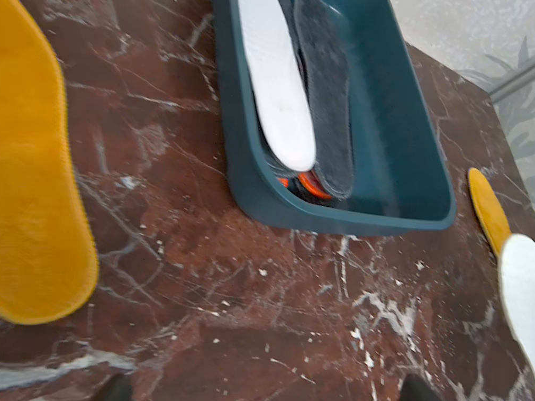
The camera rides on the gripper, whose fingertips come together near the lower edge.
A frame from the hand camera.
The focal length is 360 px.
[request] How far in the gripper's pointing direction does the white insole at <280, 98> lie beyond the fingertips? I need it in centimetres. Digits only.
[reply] 25.0
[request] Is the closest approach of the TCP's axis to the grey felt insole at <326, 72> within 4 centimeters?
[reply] no
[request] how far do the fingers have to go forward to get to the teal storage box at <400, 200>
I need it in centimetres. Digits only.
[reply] 29.7
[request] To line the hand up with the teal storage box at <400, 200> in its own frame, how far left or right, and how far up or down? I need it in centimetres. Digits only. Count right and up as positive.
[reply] (15.0, -10.3)
